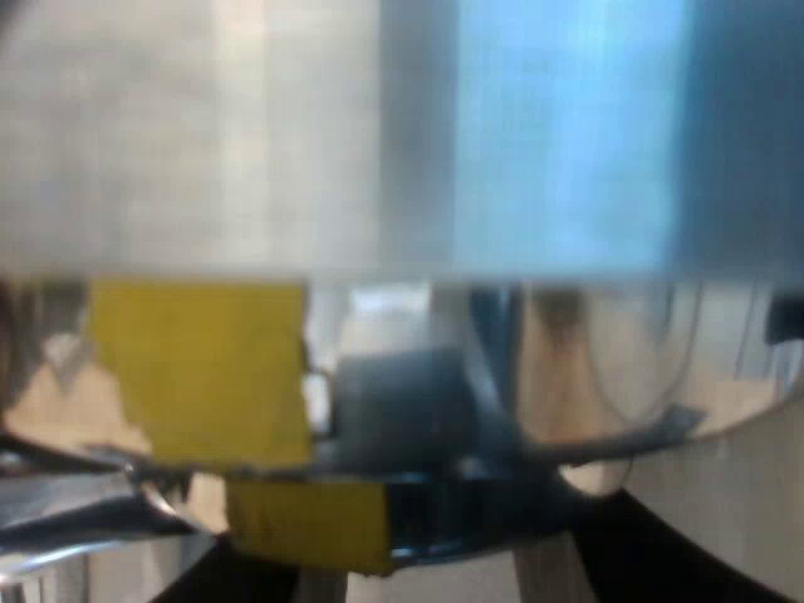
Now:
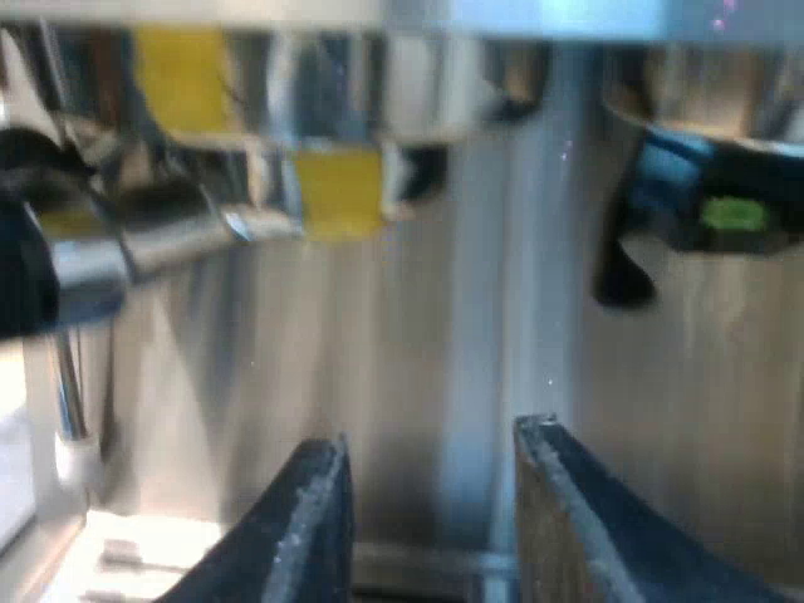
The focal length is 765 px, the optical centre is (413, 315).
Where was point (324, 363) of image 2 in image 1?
out of view
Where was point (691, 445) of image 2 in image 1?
out of view
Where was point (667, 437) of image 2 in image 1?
out of view
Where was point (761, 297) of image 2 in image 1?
out of view
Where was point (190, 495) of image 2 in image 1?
out of view
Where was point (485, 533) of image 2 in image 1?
out of view
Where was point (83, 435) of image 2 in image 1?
out of view
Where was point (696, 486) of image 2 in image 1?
out of view
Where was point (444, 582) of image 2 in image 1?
out of view
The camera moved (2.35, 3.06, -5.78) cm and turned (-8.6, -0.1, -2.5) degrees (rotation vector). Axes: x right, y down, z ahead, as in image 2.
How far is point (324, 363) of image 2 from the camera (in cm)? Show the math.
Match in image 1: out of view, so can't triangulate
Depth by eye ≈ 23.0 cm
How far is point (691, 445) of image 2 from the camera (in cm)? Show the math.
Match in image 1: out of view, so can't triangulate
Depth by eye ≈ 22.7 cm
